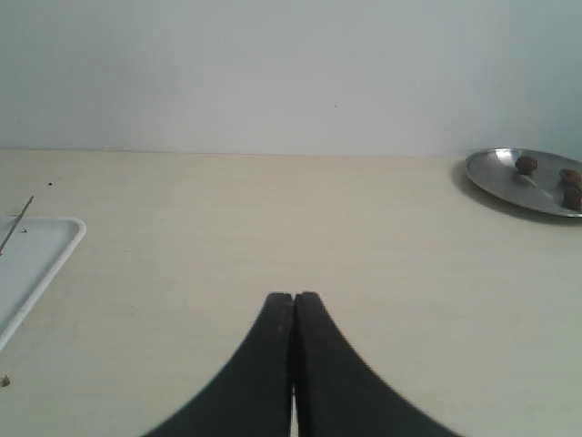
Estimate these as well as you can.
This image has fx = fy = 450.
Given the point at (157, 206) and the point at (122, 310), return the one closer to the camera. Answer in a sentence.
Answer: The point at (122, 310) is closer to the camera.
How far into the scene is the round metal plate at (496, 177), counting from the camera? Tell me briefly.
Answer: Roughly 61.1 cm.
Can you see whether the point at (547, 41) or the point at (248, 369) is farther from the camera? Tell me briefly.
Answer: Looks like the point at (547, 41).
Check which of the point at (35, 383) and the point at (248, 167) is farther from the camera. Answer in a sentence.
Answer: I'd go with the point at (248, 167).
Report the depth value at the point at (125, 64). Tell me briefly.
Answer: Estimated at 58.2 cm.
